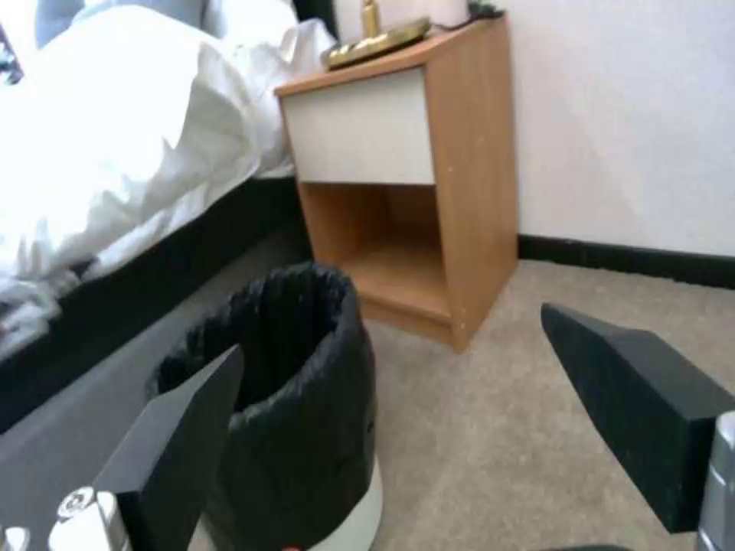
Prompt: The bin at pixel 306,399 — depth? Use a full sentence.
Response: The bin at pixel 306,399 is at a depth of 36.6 centimeters.

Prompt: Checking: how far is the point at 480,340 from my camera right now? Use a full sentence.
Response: Measured from the camera, the point at 480,340 is 75.7 centimeters away.

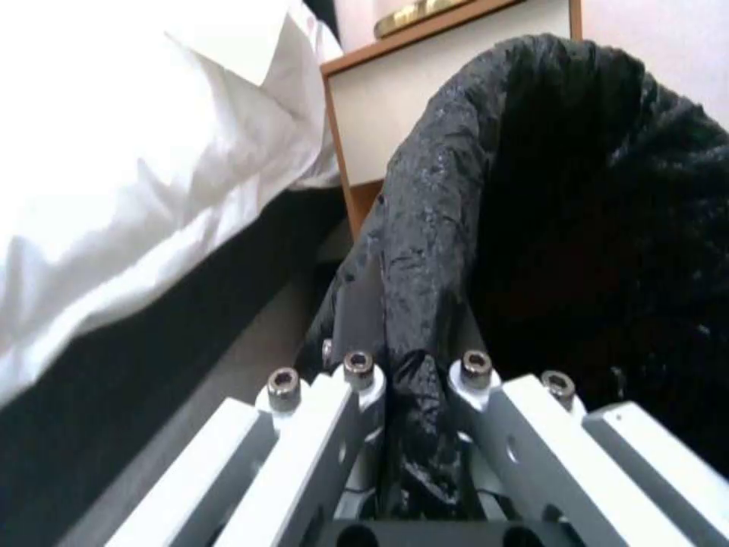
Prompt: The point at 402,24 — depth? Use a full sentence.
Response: The point at 402,24 is at a depth of 58.5 centimeters.

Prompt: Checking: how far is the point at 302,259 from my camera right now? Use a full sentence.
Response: Measured from the camera, the point at 302,259 is 68.9 centimeters away.

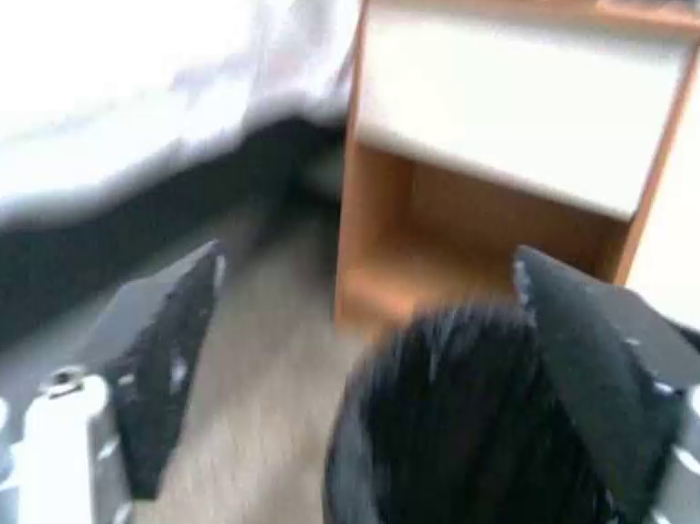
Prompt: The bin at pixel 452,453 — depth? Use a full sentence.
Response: The bin at pixel 452,453 is at a depth of 38.3 centimeters.

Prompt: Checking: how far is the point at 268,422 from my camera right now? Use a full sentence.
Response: Measured from the camera, the point at 268,422 is 59.4 centimeters away.

